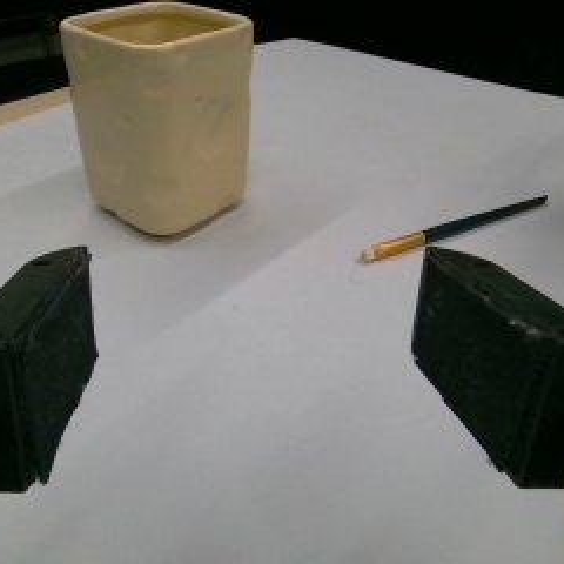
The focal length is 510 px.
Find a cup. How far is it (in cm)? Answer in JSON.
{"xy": [156, 52], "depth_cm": 23.2}
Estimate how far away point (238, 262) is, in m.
0.289
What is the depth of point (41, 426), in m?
0.078
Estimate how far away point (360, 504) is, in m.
0.179
